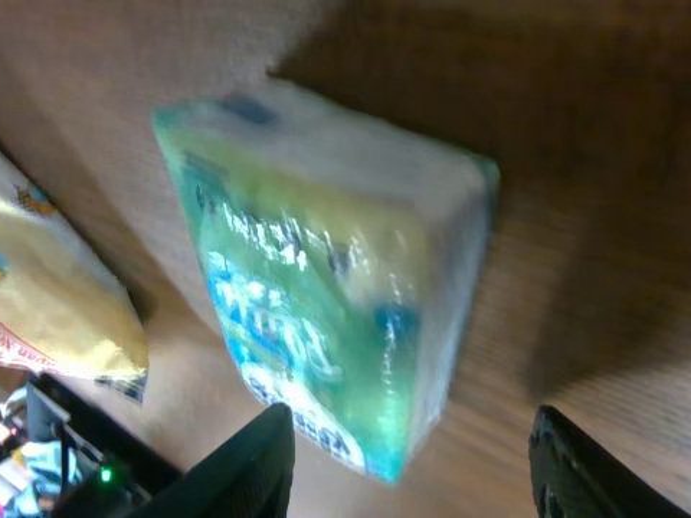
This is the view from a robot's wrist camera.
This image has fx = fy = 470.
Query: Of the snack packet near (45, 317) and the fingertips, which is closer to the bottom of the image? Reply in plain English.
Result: The fingertips are nearer the bottom of the image than the snack packet near (45, 317).
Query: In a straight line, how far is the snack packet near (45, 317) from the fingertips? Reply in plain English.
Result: roughly 17.1 centimeters
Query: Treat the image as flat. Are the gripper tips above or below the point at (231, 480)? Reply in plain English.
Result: In the image, the gripper tips are above the point at (231, 480).
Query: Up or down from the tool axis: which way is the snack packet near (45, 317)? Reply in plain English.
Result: Move the gripper down.
